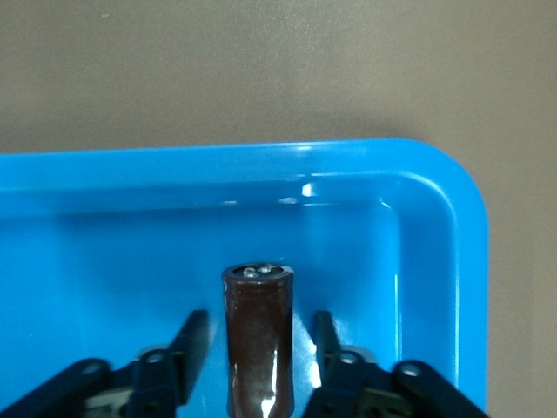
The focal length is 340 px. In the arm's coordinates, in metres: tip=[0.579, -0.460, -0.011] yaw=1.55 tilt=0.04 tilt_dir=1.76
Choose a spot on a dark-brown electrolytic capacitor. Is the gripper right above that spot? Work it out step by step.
Dark-brown electrolytic capacitor: pixel (258, 335)
Going straight down, the gripper lands at: (260, 340)
Offset right in the picture ≈ 0.001 m
Offset up in the picture ≈ 0.019 m
Picture right, in the arm's axes = (cos(yaw), sin(yaw)) = (cos(1.55), sin(1.55)) = (0.021, 1.000)
Picture up, in the arm's axes = (-sin(yaw), cos(yaw)) = (-1.000, 0.021)
Move = offset right × picture right + offset up × picture up = 0.001 × (0.021, 1.000) + 0.019 × (-1.000, 0.021) = (-0.019, 0.001) m
New position = tip + move = (0.579, -0.460) + (-0.019, 0.001) = (0.560, -0.459) m
Distance to move = √((-0.019)² + 0.001²) = 0.019 m
Lined up (within 0.02 m)? 0.019 < 0.02, so yes
